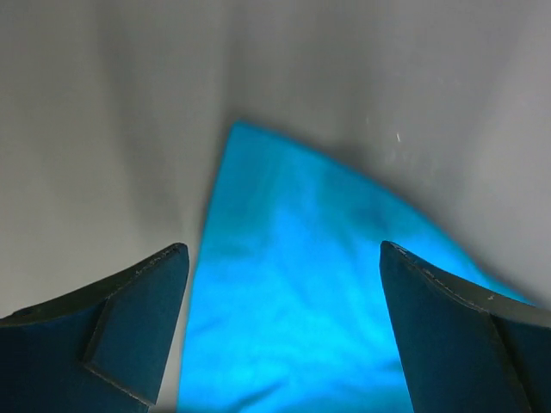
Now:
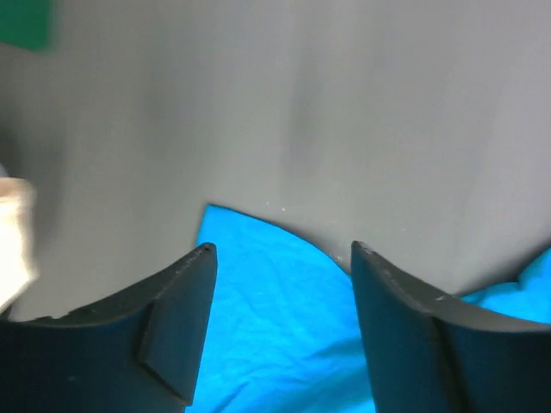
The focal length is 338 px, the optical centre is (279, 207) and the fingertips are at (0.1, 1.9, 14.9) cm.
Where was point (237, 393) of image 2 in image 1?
[268, 392]
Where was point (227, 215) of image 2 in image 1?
[260, 137]
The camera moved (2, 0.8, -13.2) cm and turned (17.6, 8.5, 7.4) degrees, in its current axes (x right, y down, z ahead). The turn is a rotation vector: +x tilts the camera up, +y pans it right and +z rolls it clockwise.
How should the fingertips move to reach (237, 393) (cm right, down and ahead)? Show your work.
Match in image 1: (268, 392)
Lens distortion: small
With the camera's turn undone = (268, 392) rotated by (-17.6, -8.5, -7.4) degrees = (246, 568)
Disparity in y = 568 - 393 = 175 px
Pixels from centre = 568 - 207 = 361 px
Depth = (focal length * move down - pixels from centre * move ahead) / disparity = (338 * 0.8 - 361 * (-13.2)) / 175 = (270.4 - (-4765.2)) / 175 = 5035.6 / 175 = 28.8 cm
Right of the camera ≈ -3.7 cm
Down from the camera ≈ 16.1 cm
Offset = (right, down, depth) - fingertips = (-3.7, 16.1, 28.8) - (0.1, 1.9, 14.9) = (-3.8, 14.2, 13.9) cm
Between the fingers? no
